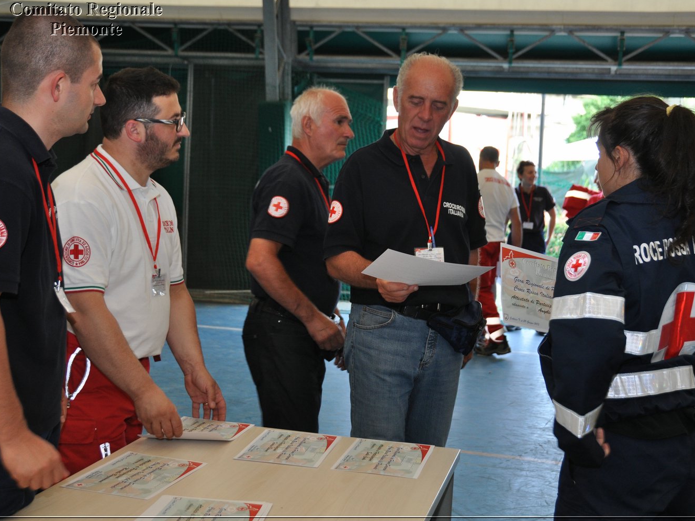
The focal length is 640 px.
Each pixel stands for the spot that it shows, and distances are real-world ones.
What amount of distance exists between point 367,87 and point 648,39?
11.4 feet

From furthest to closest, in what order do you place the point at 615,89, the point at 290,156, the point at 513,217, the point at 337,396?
the point at 615,89 → the point at 513,217 → the point at 337,396 → the point at 290,156

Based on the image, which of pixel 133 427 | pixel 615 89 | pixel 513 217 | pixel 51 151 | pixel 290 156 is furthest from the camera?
pixel 615 89

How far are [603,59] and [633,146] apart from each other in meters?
7.04

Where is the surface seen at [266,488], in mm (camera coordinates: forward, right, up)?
(1329, -166, -470)

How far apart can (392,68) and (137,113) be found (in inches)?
266

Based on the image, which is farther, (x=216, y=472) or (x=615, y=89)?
(x=615, y=89)

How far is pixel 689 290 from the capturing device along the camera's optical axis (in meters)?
1.44

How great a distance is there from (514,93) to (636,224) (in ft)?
25.0

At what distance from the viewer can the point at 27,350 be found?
1287 millimetres

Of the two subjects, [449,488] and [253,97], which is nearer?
[449,488]

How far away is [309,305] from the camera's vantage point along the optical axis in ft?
7.59

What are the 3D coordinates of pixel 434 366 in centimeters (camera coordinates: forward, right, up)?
(202, 27, -33)

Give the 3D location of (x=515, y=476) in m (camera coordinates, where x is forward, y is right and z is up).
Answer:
(3.32, 0.87, -1.12)

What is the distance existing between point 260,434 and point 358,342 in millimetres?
476

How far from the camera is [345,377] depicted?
16.9 ft

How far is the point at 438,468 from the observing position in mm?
1473

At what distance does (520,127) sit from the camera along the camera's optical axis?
13.2 meters

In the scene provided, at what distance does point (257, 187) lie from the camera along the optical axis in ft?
8.00

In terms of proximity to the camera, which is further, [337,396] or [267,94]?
[267,94]

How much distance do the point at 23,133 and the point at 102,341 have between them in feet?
1.82

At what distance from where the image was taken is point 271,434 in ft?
5.48

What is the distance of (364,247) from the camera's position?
2.07m
